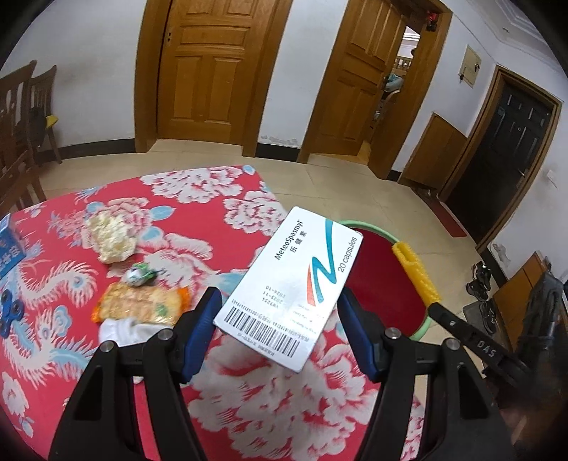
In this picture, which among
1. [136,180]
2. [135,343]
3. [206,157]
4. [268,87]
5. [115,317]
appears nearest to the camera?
[135,343]

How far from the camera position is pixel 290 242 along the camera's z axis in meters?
0.124

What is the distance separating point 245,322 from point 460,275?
1.859 m

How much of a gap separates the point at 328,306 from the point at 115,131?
1.931 metres

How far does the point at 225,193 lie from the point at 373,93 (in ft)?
7.249

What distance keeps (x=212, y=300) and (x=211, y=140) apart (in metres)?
1.905

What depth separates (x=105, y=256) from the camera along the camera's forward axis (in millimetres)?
183

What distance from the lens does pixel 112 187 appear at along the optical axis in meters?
0.292

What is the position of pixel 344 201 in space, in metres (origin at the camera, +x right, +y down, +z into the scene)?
(0.451, -0.241, 1.512)

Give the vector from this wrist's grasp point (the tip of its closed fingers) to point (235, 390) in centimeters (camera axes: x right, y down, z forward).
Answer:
(-4.0, 10.2, 2.2)

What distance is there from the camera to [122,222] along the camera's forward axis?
0.212 m

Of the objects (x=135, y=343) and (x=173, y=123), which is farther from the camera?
(x=173, y=123)

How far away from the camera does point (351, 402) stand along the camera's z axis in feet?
0.523

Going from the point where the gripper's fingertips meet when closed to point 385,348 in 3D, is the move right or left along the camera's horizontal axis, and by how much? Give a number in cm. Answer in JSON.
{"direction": "right", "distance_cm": 4.0}

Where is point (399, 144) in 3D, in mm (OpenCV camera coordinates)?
(1140, -874, 1762)

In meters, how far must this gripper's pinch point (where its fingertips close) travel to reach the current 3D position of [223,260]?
0.140

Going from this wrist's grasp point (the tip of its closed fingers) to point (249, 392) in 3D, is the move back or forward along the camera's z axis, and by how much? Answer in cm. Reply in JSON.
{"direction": "forward", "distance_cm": 2.4}

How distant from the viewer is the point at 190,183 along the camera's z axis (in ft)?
1.124

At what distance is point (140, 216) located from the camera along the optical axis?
10.47 inches

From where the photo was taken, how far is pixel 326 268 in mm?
115

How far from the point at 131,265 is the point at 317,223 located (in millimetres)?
216

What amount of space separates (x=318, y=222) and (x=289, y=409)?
6.48 inches

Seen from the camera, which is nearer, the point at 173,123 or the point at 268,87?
the point at 268,87

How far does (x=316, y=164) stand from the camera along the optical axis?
72.16 inches

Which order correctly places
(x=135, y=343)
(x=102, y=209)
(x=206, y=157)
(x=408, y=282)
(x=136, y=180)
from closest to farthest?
(x=135, y=343) → (x=102, y=209) → (x=136, y=180) → (x=408, y=282) → (x=206, y=157)

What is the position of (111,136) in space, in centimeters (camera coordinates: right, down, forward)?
(-137.1, -79.1, 122.4)

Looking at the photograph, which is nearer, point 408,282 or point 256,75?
point 408,282
